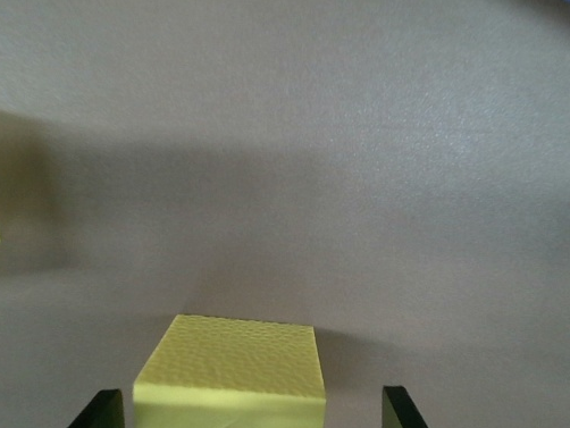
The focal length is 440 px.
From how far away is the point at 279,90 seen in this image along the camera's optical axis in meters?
0.17

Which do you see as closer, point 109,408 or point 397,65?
point 109,408

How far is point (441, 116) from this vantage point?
0.17 metres

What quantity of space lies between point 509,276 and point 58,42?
205mm

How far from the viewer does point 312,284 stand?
0.605 feet

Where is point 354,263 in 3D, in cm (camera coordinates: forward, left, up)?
(18.3, -2.9, -2.1)

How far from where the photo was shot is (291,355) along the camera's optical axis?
154mm

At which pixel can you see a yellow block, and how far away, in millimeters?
[231,420], 124 millimeters

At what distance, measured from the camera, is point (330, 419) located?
0.634 ft

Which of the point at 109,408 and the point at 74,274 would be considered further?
the point at 74,274

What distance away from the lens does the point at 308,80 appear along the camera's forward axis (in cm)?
17.3

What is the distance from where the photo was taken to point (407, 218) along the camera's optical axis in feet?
0.59

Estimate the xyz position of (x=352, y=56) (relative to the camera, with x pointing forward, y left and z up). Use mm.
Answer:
(172, -26, 61)

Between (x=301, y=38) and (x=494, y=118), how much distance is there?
0.270ft

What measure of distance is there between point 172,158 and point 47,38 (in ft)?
0.21

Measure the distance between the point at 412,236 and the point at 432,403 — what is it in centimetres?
7.7

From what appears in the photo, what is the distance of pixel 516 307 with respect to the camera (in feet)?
0.61
